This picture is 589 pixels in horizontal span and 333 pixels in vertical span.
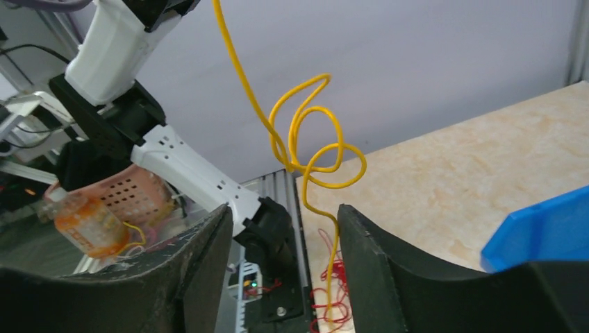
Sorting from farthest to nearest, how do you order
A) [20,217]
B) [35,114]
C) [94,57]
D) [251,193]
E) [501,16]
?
1. [20,217]
2. [501,16]
3. [35,114]
4. [251,193]
5. [94,57]

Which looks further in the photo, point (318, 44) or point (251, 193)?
point (318, 44)

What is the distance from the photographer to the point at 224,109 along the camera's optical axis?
70.3cm

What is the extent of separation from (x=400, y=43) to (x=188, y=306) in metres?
0.700

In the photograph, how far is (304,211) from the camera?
2.163ft

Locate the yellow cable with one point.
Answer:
[305, 166]

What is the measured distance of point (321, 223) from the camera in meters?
0.616

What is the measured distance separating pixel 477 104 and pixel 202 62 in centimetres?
66.9

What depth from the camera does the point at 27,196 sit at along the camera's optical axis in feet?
8.212

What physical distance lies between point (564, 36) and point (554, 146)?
0.301 meters

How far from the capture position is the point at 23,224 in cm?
271.9

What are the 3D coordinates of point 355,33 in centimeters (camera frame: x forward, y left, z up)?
(63.4, -13.0, 28.7)

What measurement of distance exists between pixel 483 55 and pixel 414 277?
2.603 ft

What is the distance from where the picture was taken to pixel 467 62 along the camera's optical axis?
68.8 centimetres

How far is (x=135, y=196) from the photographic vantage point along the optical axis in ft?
2.504

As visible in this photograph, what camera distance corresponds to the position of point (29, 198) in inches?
99.08

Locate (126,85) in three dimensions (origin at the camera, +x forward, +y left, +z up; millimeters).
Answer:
(386, 219, 108)

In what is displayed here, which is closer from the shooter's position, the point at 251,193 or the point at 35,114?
the point at 251,193
